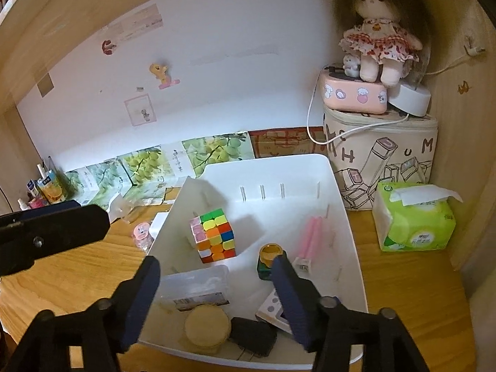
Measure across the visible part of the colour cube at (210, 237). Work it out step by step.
Real size: about 5.3 cm
Endpoints: (195, 242), (232, 231)
Apparent size = sqrt((232 - 195)^2 + (242 - 231)^2) = 39 px
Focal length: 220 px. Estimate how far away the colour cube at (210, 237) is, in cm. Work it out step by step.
Depth = focal length * real size / apparent size = 220 * 5.3 / 39 = 29.9 cm
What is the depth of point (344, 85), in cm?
24.4
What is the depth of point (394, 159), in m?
0.248
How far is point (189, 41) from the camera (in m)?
0.340
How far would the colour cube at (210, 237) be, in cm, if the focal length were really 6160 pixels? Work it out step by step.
Depth = focal length * real size / apparent size = 6160 * 5.3 / 39 = 837.1 cm
